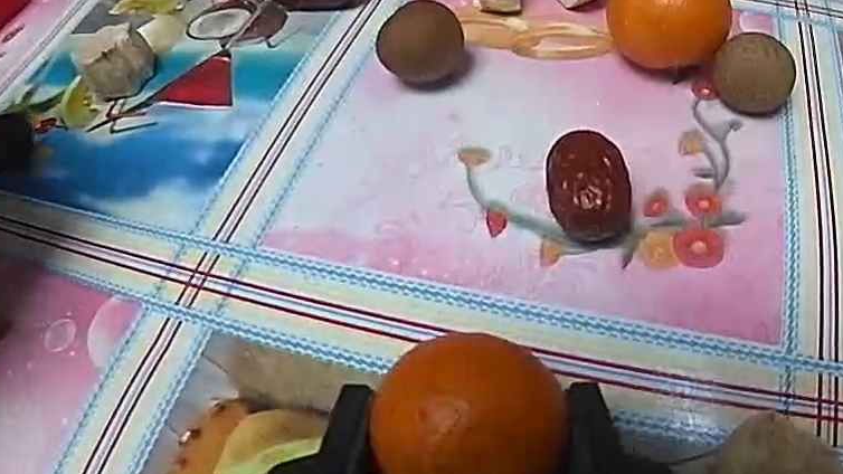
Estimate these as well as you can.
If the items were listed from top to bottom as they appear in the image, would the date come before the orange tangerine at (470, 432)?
yes
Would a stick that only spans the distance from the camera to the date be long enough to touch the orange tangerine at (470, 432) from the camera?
yes
